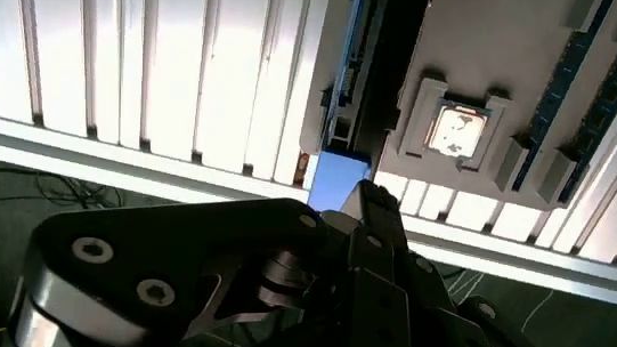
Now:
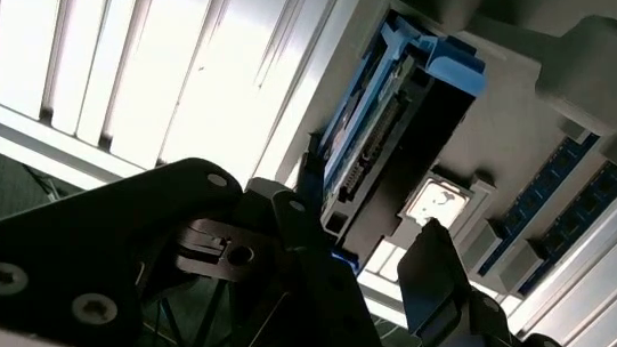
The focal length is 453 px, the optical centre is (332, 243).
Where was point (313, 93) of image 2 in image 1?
[316, 51]
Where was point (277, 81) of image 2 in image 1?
[282, 49]
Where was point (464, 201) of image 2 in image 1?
[483, 121]
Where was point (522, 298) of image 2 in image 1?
[567, 207]
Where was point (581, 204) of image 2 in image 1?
[603, 97]
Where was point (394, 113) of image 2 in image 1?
[367, 9]
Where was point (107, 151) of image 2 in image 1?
[148, 151]
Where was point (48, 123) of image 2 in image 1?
[95, 138]
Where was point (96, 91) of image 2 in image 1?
[128, 99]
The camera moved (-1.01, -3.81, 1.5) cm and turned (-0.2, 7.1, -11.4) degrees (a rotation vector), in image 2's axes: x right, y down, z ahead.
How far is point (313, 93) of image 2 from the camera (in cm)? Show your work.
Match in image 1: (316, 51)
Lens distortion: small
Without the rotation = (316, 51) rotated by (0.2, -7.1, 11.4) degrees = (299, 43)
Disparity in y = 43 - 93 = -50 px
Pixels from centre = 43 - 243 = -200 px
Depth = (focal length * move down - pixels from centre * move ahead) / disparity = (453 * (-3.81) - (-200) * 1.5) / (-50) = (-1725.93 - (-300)) / (-50) = -1425.93 / (-50) = 28.5 cm
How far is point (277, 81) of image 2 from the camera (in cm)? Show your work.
Match in image 1: (282, 49)
Lens distortion: small
Without the rotation = (282, 49) rotated by (0.2, -7.1, 11.4) degrees = (265, 32)
Disparity in y = 32 - 81 = -49 px
Pixels from centre = 32 - 243 = -211 px
Depth = (focal length * move down - pixels from centre * move ahead) / disparity = (453 * (-3.81) - (-211) * 1.5) / (-49) = (-1725.93 - (-316.5)) / (-49) = -1409.43 / (-49) = 28.8 cm
